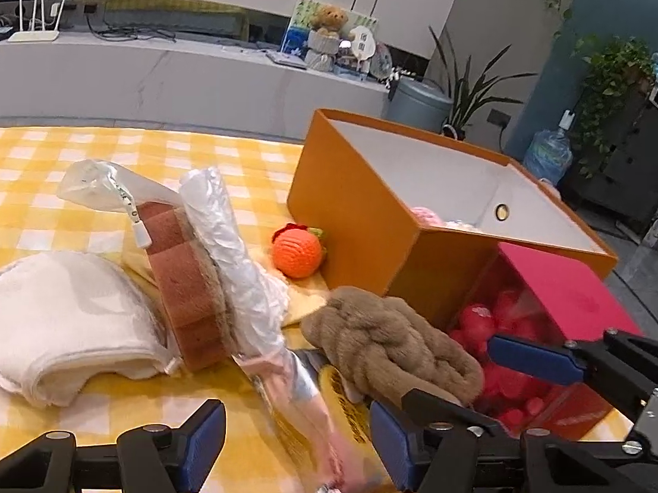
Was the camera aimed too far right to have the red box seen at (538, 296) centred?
no

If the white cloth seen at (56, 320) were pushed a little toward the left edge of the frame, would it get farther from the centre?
yes

